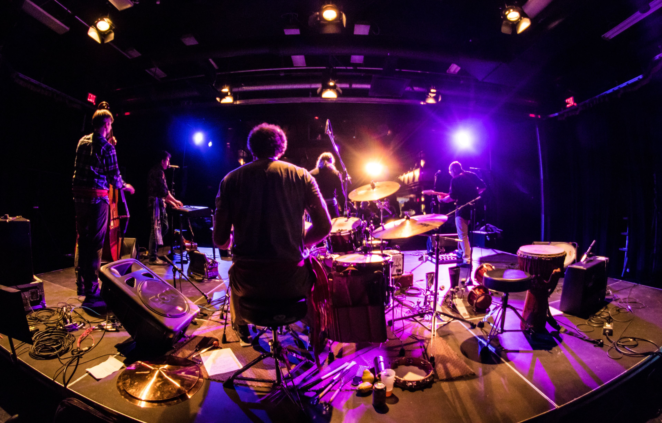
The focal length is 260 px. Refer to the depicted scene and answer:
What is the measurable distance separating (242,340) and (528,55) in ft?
22.3

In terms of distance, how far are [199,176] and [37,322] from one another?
21.1 ft

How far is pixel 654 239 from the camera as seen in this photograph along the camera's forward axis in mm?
4664

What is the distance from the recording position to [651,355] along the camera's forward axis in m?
2.36

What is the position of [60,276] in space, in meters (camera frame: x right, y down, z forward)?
(-4.86, 1.16, 4.73)

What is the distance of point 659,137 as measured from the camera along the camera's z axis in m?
4.57

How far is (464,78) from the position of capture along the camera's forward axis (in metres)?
6.38

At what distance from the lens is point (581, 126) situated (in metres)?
5.97

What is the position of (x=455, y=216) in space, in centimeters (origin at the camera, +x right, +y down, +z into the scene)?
(260, 10, 550)

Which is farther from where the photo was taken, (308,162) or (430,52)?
(308,162)

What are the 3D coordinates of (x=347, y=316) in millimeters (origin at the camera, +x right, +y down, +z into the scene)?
(147, 906, 2275)

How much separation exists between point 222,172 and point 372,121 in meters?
5.18

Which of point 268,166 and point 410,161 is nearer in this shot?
point 268,166

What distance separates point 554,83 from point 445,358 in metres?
7.28

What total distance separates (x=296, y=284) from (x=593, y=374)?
2.54 m

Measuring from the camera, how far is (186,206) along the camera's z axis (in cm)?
440

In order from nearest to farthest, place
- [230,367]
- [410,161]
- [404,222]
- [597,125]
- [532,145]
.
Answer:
[230,367], [404,222], [597,125], [532,145], [410,161]

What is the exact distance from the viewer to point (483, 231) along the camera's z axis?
25.0ft

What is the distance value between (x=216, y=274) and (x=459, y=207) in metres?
4.59

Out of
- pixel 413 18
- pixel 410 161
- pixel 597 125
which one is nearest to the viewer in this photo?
pixel 413 18

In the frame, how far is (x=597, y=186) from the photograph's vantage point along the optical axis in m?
5.62

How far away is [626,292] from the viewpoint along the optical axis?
4.11 m
